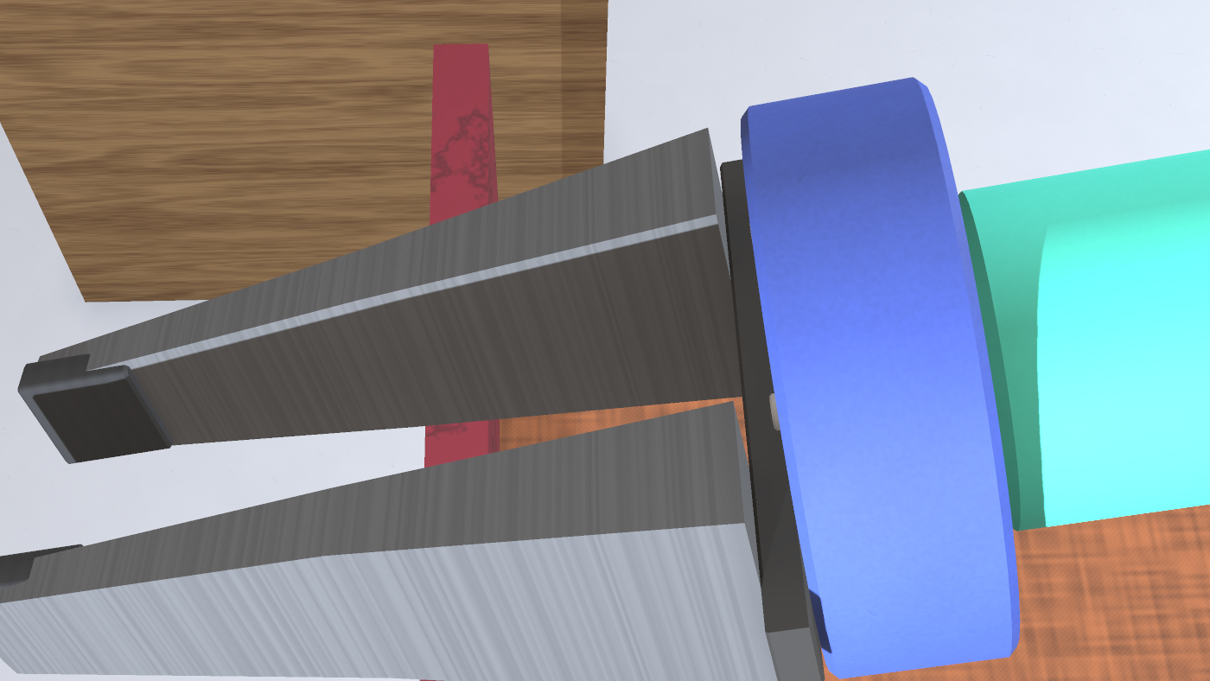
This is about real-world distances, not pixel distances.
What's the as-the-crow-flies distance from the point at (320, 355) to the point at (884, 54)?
Approx. 164.3 centimeters
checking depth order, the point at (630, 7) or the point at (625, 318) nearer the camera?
The point at (625, 318)
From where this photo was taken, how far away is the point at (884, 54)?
Approx. 183.9 centimeters
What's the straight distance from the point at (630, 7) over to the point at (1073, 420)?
Approx. 169.2 centimeters
